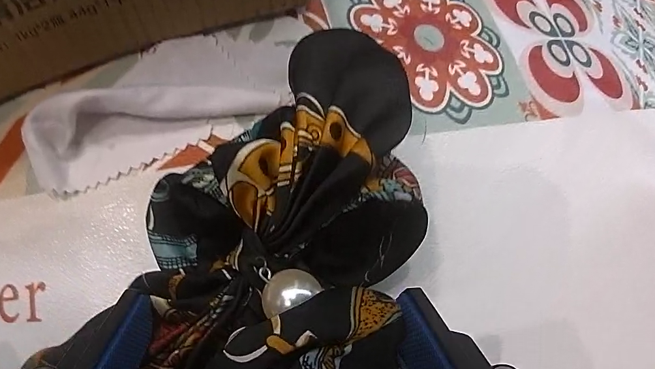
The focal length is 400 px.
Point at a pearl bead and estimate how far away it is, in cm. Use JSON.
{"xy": [292, 286], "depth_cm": 10.4}
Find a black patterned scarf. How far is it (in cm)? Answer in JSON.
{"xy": [310, 192], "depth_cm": 10.8}
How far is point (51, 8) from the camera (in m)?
0.13
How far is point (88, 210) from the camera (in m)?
0.15
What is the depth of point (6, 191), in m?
0.16
